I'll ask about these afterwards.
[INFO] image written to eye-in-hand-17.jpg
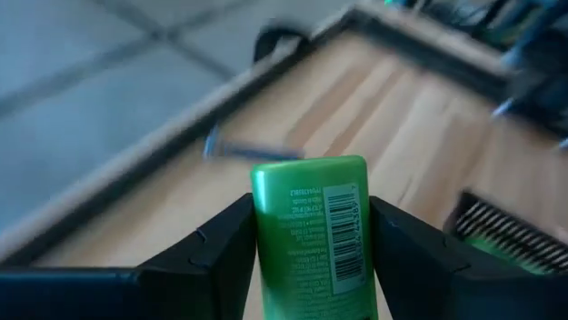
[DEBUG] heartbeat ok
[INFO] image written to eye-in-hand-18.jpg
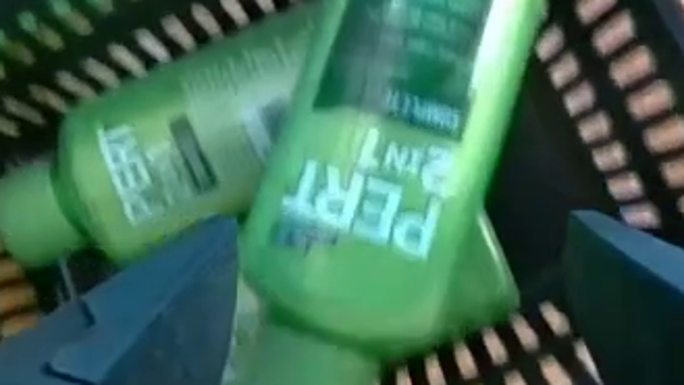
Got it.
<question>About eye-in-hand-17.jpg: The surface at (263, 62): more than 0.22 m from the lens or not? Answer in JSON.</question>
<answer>{"value": true}</answer>
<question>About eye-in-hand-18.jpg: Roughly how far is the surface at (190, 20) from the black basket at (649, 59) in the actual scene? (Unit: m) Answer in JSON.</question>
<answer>{"value_m": 0.094}</answer>
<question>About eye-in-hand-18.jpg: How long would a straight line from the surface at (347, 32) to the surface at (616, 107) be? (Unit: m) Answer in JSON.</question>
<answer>{"value_m": 0.055}</answer>
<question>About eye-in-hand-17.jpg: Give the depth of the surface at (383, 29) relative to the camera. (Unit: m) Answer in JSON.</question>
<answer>{"value_m": 0.570}</answer>
